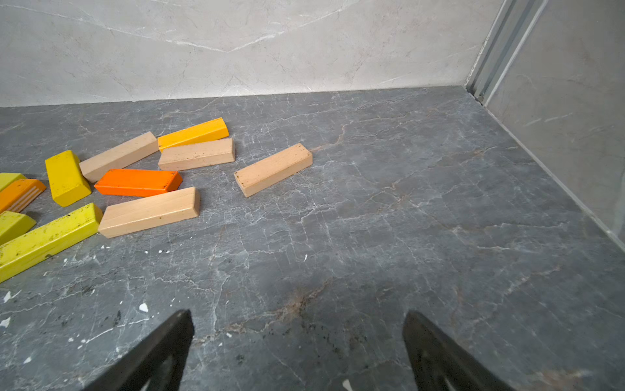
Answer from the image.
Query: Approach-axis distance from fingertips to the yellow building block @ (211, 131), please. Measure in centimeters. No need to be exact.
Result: 24
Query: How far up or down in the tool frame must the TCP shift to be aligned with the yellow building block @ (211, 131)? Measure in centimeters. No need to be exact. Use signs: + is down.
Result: -3
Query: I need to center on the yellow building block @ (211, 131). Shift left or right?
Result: left
